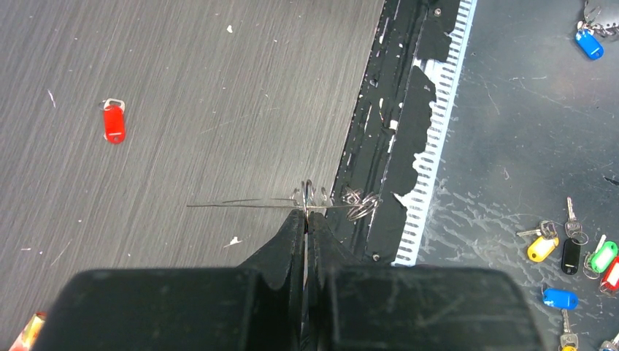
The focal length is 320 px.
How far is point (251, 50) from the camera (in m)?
0.420
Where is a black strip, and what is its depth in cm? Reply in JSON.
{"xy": [374, 171], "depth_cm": 41.4}
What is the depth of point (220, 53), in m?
0.417
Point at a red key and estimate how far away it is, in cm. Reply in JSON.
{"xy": [114, 105], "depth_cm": 39.8}
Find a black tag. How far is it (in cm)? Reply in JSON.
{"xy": [570, 261], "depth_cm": 41.2}
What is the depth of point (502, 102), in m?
0.437
